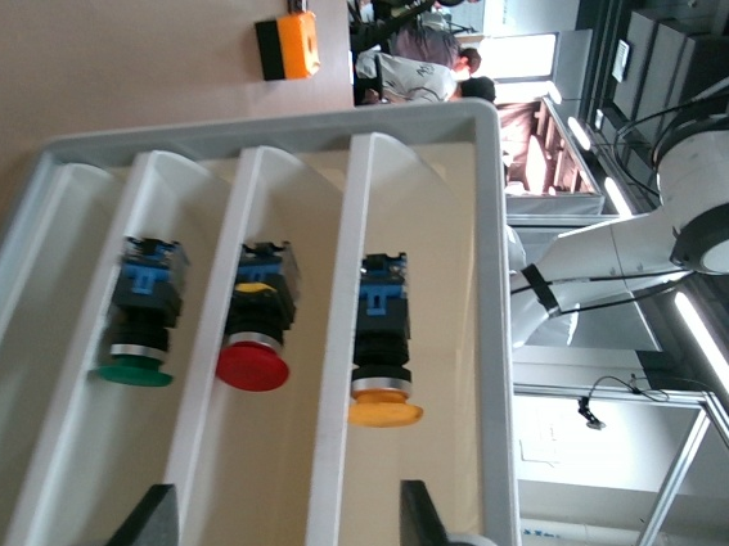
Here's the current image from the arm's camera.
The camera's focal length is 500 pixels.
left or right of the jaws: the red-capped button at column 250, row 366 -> My answer: left.
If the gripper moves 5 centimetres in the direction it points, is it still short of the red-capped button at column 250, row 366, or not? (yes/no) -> Yes
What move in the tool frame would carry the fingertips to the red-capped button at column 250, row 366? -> It's 2.4 centimetres left, 3.0 centimetres up and 7.9 centimetres forward in the gripper's frame.
